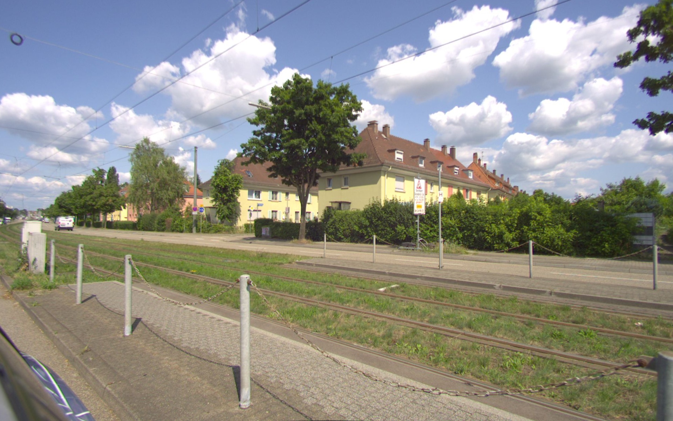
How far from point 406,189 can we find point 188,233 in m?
28.7

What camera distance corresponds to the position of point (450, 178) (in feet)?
133

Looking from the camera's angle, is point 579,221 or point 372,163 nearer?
point 579,221

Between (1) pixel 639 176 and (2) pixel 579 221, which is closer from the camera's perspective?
(2) pixel 579 221

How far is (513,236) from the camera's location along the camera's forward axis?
18505 mm

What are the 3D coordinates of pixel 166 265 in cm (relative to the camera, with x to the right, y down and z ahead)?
(-596, 197, 1265)

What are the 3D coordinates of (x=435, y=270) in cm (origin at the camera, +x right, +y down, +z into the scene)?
(361, 206, 1215)

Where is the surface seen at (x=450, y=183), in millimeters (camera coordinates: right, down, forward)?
(13656, -2917, 40129)

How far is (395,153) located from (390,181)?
3581mm

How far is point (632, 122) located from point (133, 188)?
205 feet

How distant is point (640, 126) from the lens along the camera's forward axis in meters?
14.6

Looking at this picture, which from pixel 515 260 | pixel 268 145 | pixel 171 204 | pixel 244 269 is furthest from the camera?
pixel 171 204

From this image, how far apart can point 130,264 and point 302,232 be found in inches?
548

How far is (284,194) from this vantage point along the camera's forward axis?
52.4 m

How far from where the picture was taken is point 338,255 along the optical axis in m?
18.6

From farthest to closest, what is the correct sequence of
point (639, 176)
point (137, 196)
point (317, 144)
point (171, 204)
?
point (171, 204) → point (137, 196) → point (639, 176) → point (317, 144)

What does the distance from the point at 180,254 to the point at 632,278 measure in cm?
1841

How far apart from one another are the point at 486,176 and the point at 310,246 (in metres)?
45.4

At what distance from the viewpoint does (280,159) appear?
80.9 ft

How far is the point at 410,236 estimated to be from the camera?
22.2 metres

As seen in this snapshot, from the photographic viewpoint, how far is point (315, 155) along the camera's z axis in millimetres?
27878

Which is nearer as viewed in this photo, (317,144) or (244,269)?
(244,269)

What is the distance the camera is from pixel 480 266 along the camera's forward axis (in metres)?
14.1
